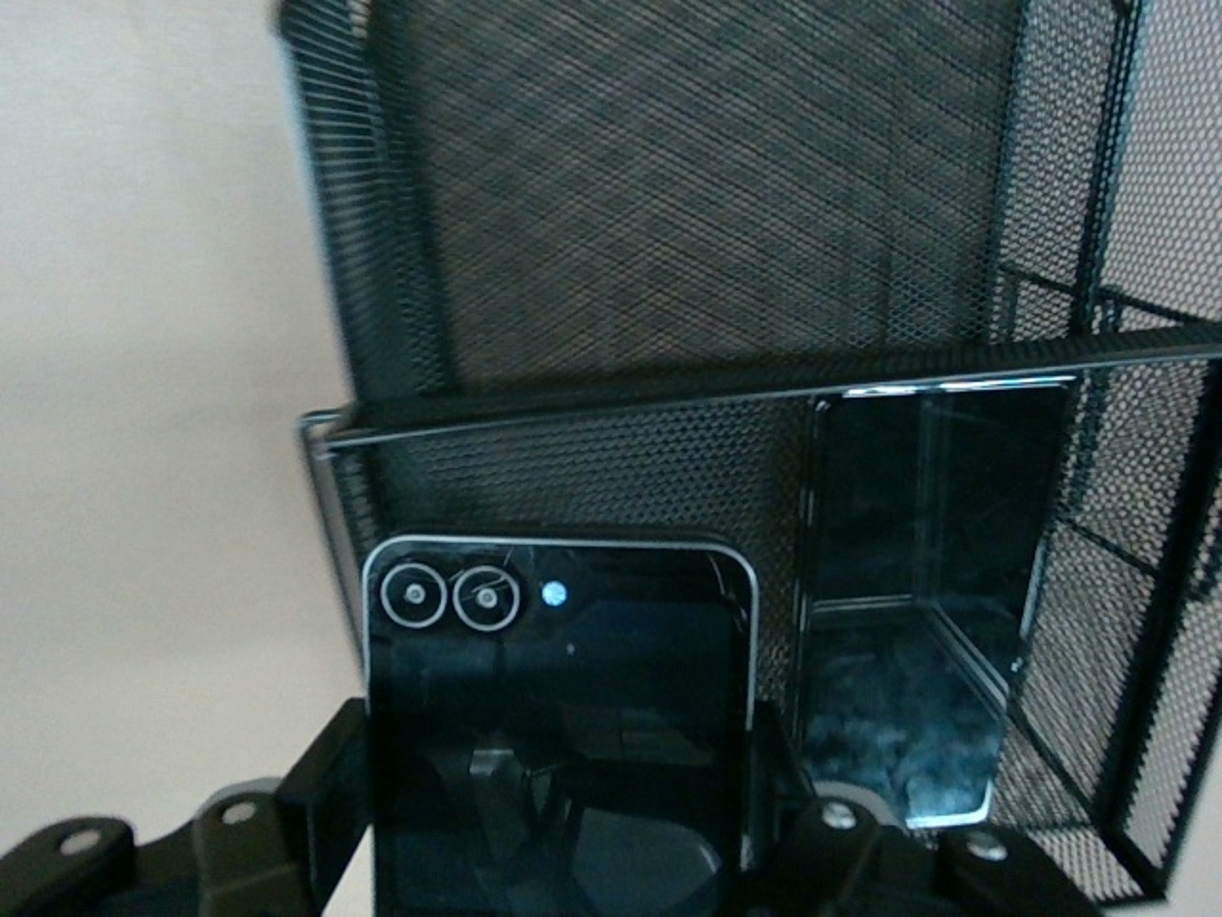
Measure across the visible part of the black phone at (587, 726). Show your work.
Physical size ≈ 7.3 cm
Edges: (373, 724), (749, 729)
Size in pixels = √((749 − 373)² + (729 − 724)²) = 376 px
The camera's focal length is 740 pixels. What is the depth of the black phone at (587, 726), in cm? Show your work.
Distance from the camera = focal length × physical size ÷ size in pixels = 740 × 7.3 ÷ 376 = 14.4 cm
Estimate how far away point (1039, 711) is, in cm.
30.9
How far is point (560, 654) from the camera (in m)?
0.14
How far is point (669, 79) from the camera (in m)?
0.28
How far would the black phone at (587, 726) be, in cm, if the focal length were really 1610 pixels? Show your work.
Distance from the camera = focal length × physical size ÷ size in pixels = 1610 × 7.3 ÷ 376 = 31.3 cm
